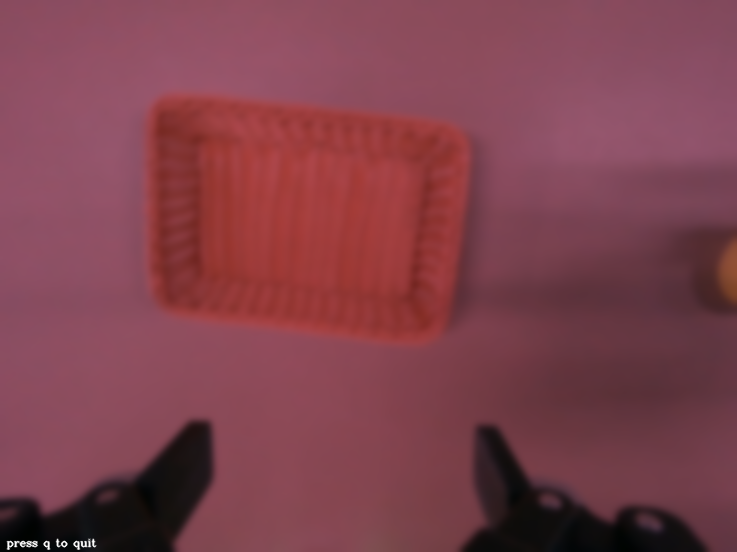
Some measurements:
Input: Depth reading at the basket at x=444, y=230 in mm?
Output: Around 494 millimeters.
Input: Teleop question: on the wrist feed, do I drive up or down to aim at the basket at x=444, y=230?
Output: In the picture, up.
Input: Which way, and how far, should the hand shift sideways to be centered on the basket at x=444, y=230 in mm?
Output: 89 millimeters to the right to line up with the basket at x=444, y=230.
